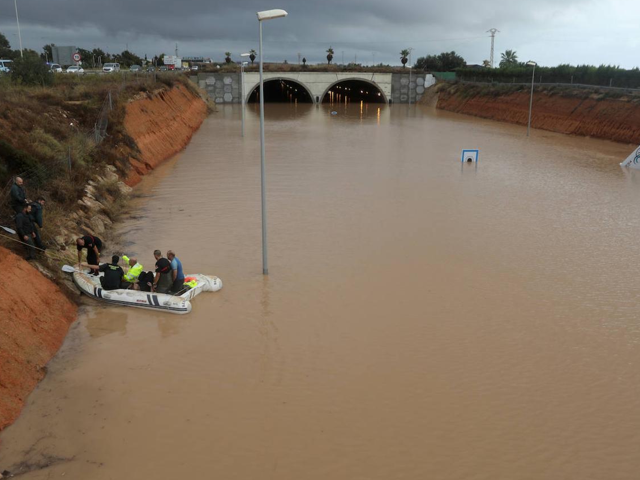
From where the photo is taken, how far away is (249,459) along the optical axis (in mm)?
8005

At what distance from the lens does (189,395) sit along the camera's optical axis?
9407 millimetres

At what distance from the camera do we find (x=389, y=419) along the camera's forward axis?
889 cm

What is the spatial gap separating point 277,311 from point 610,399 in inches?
276

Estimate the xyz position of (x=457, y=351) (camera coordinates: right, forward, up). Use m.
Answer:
(2.81, 10.94, -2.28)

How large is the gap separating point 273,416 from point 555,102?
2060 inches

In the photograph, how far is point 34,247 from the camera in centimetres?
1249

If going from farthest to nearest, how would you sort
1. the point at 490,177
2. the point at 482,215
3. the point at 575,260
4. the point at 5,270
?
the point at 490,177
the point at 482,215
the point at 575,260
the point at 5,270

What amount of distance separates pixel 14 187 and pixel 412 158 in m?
25.1

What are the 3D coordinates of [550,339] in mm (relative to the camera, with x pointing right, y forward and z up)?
(4929, 11458, -2120)

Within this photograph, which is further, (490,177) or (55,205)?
(490,177)

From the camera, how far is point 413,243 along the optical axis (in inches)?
687

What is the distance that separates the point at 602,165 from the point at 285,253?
25.2 m

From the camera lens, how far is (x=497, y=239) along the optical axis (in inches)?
706

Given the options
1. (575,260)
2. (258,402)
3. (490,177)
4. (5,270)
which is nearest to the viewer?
(258,402)

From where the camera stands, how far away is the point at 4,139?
1870 cm

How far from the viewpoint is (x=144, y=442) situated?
324 inches

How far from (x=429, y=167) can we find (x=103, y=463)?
84.8 feet

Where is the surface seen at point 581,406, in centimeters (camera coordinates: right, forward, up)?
(451, 925, -287)

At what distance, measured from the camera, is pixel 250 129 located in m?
48.6

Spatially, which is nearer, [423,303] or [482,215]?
[423,303]

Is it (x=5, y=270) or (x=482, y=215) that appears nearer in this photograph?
(x=5, y=270)

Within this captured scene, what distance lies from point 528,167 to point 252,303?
23.7 meters
